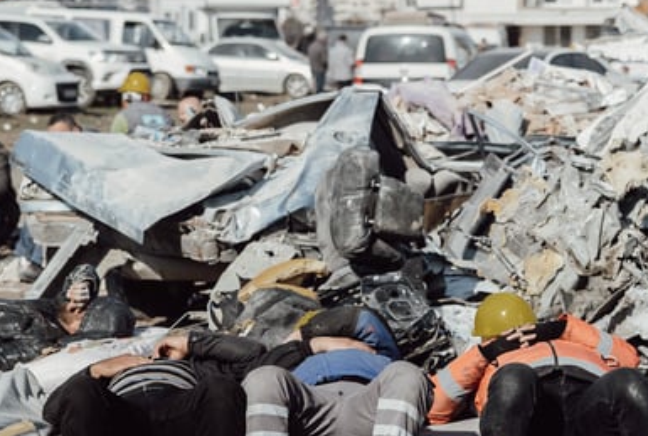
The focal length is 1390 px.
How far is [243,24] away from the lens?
125 ft

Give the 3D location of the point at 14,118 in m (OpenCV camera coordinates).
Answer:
(-5.31, -1.70, 23.97)

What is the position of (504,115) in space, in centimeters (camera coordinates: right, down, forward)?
(168, -96, 1296)

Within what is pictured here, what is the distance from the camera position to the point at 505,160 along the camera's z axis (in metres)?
10.3

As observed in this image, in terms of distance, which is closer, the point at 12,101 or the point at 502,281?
the point at 502,281

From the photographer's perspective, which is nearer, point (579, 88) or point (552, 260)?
point (552, 260)

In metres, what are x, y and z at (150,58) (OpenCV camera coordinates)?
(-3.66, -3.38, 29.57)

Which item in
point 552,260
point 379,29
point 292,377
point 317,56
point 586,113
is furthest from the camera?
point 317,56

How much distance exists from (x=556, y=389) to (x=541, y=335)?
361 mm

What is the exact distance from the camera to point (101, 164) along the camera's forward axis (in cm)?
900

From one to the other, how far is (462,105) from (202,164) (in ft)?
16.0

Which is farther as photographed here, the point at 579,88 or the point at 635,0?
the point at 635,0

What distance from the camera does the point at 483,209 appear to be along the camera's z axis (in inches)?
362

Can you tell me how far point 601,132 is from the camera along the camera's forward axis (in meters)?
10.0

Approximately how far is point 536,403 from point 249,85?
2715 cm

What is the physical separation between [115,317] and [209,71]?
22.7 m

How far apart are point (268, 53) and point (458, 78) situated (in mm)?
12501

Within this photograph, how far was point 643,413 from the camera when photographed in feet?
16.6

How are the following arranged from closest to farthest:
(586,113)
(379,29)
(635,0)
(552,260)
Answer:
(552,260) < (586,113) < (379,29) < (635,0)

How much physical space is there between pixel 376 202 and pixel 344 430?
279 centimetres

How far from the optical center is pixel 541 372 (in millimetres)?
5369

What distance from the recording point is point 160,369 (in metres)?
5.58

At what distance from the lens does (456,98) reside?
555 inches
